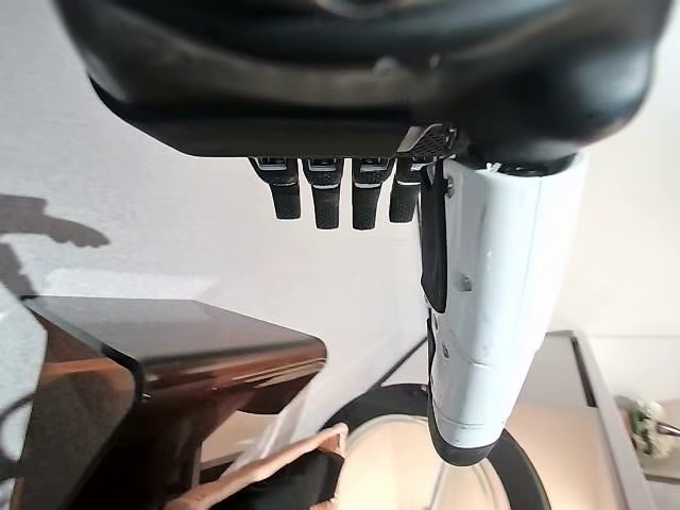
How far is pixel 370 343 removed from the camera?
1.215 m

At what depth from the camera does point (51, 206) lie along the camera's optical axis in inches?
20.81

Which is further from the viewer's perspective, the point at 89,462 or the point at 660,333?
the point at 660,333

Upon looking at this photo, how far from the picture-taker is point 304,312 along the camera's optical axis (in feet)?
3.156

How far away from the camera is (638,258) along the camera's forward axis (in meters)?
1.242

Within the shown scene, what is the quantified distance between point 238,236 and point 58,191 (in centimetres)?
33.5

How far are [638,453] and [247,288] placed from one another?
1.341 m

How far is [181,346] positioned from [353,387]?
84.9 cm

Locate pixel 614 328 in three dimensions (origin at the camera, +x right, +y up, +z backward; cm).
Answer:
(103.8, -30.5, -134.3)

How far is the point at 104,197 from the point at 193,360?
42.0cm

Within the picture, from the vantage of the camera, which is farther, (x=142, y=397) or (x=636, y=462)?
(x=636, y=462)

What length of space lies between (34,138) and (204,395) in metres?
0.491

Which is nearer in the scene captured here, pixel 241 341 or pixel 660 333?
pixel 241 341

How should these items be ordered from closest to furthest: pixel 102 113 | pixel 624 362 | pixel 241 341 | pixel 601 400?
pixel 241 341 → pixel 102 113 → pixel 601 400 → pixel 624 362

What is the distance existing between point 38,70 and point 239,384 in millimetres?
578

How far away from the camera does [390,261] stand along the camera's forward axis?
1378 millimetres

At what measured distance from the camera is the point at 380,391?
0.653 m

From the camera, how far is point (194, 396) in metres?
0.333

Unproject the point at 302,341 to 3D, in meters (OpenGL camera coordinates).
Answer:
(-0.068, -0.130, -0.493)

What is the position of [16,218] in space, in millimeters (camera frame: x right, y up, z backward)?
(-482, 48, -493)

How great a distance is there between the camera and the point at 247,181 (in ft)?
2.703

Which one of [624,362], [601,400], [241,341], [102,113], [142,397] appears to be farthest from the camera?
[624,362]

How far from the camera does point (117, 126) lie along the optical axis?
61.0 centimetres
